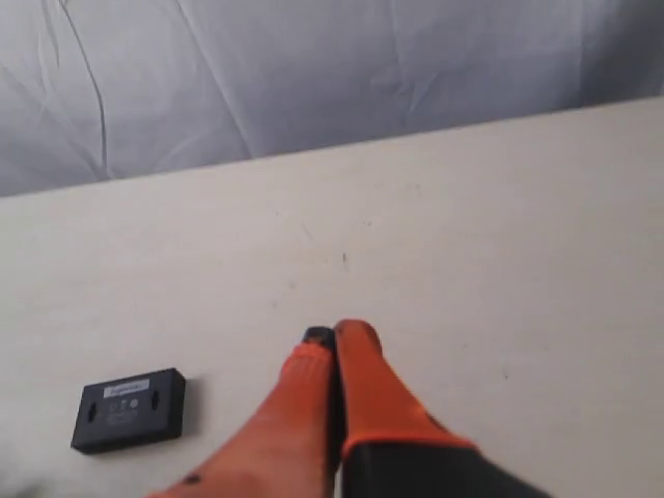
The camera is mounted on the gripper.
Q1. Estimate the distance between the camera and the surface at <159, 274>. Reply in plain English.
A1. Approximately 22.0 inches.

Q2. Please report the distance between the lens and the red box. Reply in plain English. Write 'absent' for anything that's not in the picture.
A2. absent

Q3. Where in the image do you see the black network box, and how far from the camera (in inches)? Write 'absent' for anything that's not in the picture.
A3. <130, 410>, 16.7 inches

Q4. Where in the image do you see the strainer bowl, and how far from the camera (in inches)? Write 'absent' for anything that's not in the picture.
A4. absent

Q5. What distance is the surface at <379, 129> from the camera at? Reply in plain English.
A5. It's roughly 30.0 inches from the lens.

